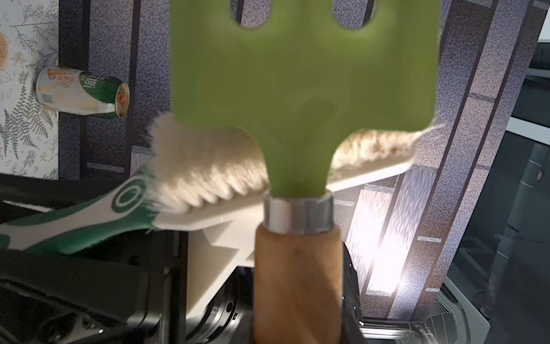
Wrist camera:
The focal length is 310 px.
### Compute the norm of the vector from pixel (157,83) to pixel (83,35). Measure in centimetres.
Estimated: 14.8cm.

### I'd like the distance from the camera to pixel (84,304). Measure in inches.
About 5.2in.

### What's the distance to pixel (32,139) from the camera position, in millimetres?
About 504mm from the camera.

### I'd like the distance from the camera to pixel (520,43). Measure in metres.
Pixel (520,43) sits about 0.649m away.

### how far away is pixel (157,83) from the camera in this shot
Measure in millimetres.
Close to 626mm.

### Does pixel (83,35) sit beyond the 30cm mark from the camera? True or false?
true

